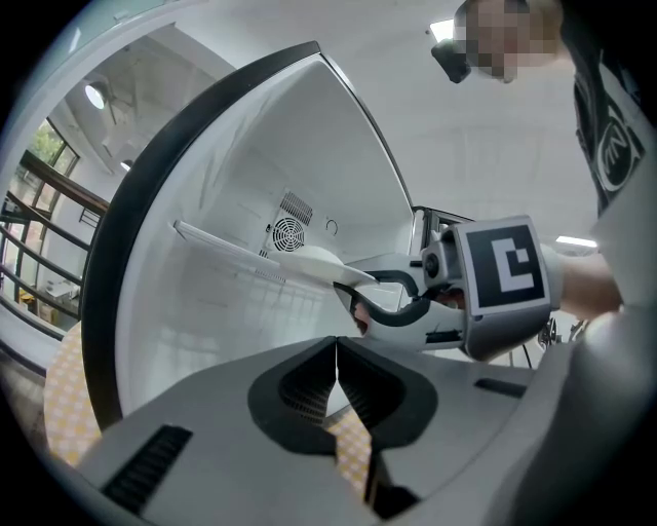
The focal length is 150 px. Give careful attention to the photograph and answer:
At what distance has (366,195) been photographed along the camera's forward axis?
33.4 centimetres

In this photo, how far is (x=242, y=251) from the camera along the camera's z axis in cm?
11.6

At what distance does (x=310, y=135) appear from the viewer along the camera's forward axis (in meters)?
0.218

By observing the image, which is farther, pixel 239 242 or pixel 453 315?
pixel 239 242

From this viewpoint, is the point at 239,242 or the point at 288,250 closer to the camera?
the point at 239,242

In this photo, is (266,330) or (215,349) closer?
(215,349)

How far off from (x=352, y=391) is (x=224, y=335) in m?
0.270

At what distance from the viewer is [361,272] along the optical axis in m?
0.147

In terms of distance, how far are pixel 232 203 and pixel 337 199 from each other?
0.239m

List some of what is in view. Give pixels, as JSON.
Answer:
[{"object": "plate", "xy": [309, 263]}]

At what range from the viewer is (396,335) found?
0.283 ft

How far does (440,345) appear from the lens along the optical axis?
0.070 meters

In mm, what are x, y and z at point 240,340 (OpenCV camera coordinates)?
(-179, 157, 266)

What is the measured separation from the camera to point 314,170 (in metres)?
0.297

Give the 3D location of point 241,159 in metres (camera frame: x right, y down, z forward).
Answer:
(-0.169, -0.196, 0.240)

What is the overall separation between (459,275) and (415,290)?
0.071 meters

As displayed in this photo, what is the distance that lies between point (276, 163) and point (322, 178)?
10.5 cm

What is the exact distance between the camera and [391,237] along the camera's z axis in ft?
1.219
